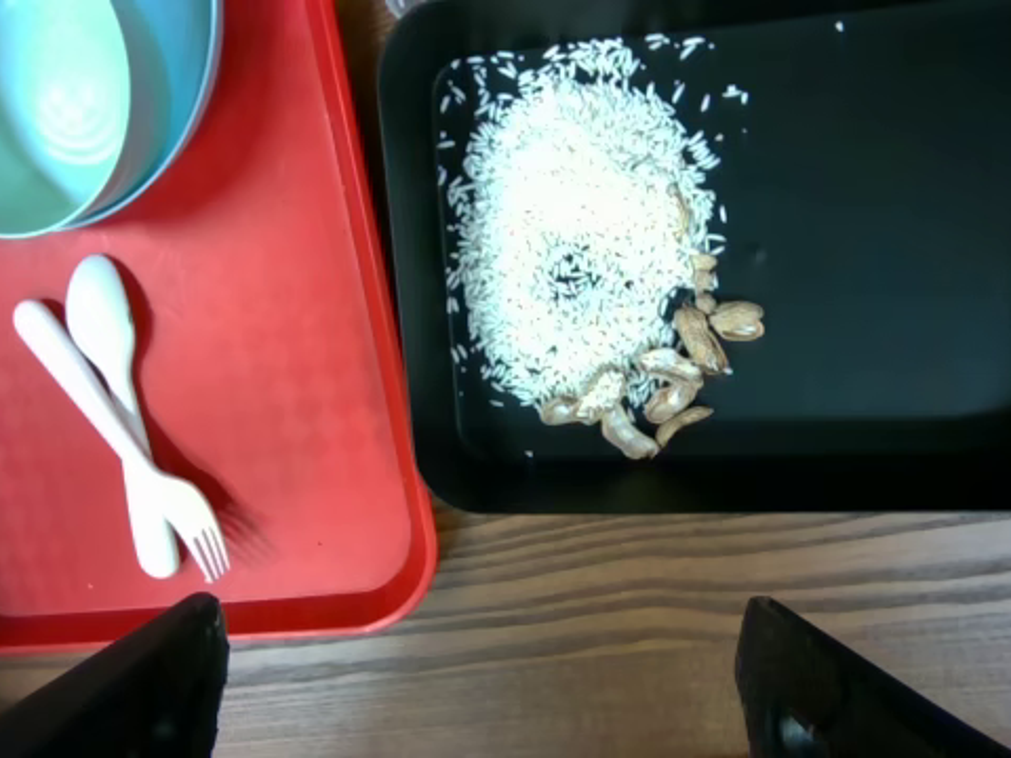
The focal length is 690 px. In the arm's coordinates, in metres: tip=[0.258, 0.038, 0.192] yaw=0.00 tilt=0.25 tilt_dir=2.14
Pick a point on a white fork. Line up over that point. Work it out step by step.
White fork: pixel (180, 502)
Where the gripper would land: (548, 362)
Gap right in the picture ~ -0.172 m
Gap up in the picture ~ -0.074 m
Picture right, in the arm's axes = (cos(yaw), sin(yaw)) = (cos(0.00), sin(0.00)) = (1.000, 0.000)
Picture up, in the arm's axes = (-sin(yaw), cos(yaw)) = (0.000, 1.000)
Move = gap right * picture right + gap up * picture up = -0.172 * (1.000, 0.000) + (-0.074) * (0.000, 1.000) = (-0.172, -0.074) m
Target = tip + move = (0.258, 0.038) + (-0.172, -0.074) = (0.086, -0.036) m
Distance to move = sqrt((-0.172)**2 + (-0.074)**2) = 0.187 m
Lined up to begin with (within 0.02 m)? 0.187 >= 0.02, so no
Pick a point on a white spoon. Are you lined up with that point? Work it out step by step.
White spoon: pixel (100, 325)
Where the gripper would land: (548, 362)
Gap right in the picture ~ -0.204 m
Gap up in the picture ~ 0.010 m
Picture right, in the arm's axes = (cos(yaw), sin(yaw)) = (cos(0.00), sin(0.00)) = (1.000, 0.000)
Picture up, in the arm's axes = (-sin(yaw), cos(yaw)) = (0.000, 1.000)
Move = gap right * picture right + gap up * picture up = -0.204 * (1.000, 0.000) + 0.010 * (0.000, 1.000) = (-0.204, 0.010) m
Target = tip + move = (0.258, 0.038) + (-0.204, 0.010) = (0.054, 0.048) m
Distance to move = sqrt((-0.204)**2 + 0.010**2) = 0.204 m
Lined up (within 0.02 m)? 0.204 >= 0.02, so no
